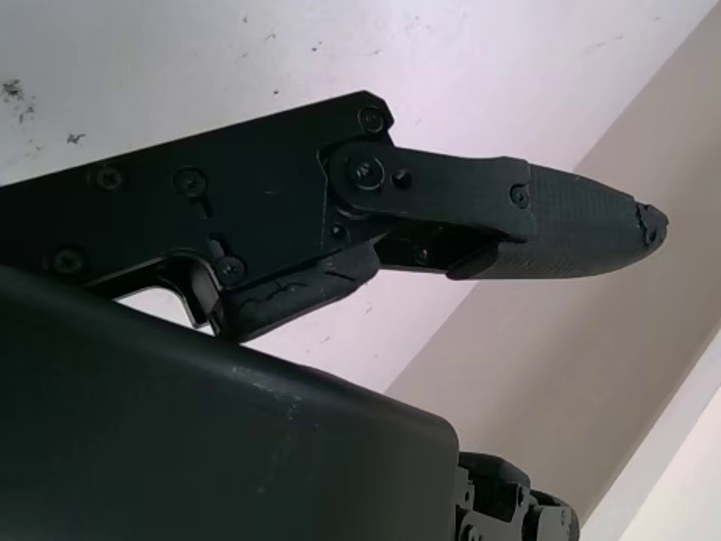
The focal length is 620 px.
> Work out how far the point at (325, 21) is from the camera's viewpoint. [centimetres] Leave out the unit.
29.7
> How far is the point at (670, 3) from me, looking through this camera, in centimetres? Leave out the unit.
65.8
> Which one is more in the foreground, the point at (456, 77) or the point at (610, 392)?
point at (456, 77)
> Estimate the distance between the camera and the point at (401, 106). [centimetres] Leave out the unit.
38.4
